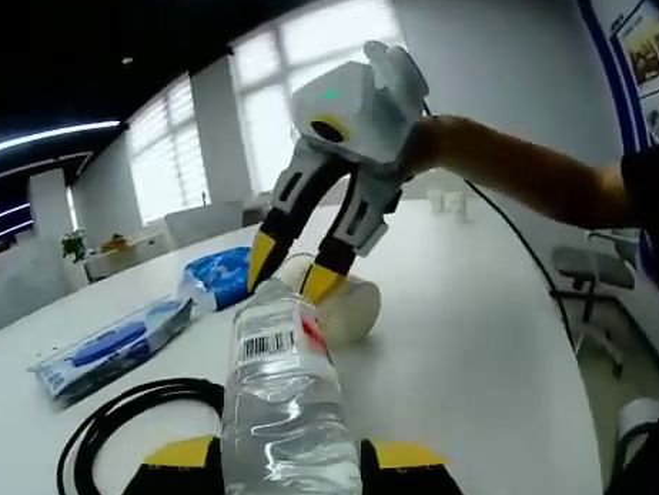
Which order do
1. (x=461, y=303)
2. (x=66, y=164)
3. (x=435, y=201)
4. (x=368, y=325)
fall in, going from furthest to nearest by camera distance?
(x=66, y=164) > (x=435, y=201) > (x=461, y=303) > (x=368, y=325)

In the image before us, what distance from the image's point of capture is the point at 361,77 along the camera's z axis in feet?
0.512

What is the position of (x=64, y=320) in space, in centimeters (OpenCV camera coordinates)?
(-55.1, 12.4, 43.5)

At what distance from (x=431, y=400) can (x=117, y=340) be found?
0.307 meters

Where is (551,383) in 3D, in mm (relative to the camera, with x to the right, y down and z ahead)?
(155, 81, 148)

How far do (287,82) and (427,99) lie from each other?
4.062 feet

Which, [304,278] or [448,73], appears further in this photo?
[448,73]

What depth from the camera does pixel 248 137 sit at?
2.764 metres

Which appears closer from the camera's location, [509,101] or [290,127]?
[509,101]

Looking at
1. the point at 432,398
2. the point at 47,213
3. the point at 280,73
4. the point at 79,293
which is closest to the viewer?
the point at 432,398

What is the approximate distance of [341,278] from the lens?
21.1 cm

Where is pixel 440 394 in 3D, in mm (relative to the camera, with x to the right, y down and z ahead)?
(73, 89, 166)

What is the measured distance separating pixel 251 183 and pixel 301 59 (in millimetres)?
1303

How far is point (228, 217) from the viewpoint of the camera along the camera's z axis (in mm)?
1926

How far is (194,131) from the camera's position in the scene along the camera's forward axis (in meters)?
3.120

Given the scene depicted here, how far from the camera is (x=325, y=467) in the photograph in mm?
84

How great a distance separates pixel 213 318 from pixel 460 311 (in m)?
0.282

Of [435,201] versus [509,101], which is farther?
[509,101]

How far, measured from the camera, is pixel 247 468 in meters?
0.080

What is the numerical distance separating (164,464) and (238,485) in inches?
1.12

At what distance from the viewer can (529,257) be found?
412 millimetres

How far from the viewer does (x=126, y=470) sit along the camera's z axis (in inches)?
4.37

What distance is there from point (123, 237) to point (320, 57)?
2885 mm
